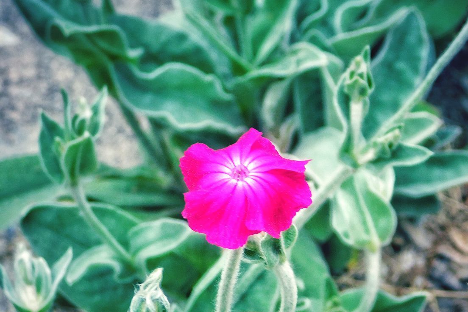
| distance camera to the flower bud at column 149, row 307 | 20.4 centimetres |
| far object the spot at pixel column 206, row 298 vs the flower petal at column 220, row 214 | the spot at pixel column 206, row 298 |
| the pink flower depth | 20.6 centimetres |
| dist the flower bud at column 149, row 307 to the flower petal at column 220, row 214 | 2.7 centimetres |
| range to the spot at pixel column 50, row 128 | 30.5 centimetres |
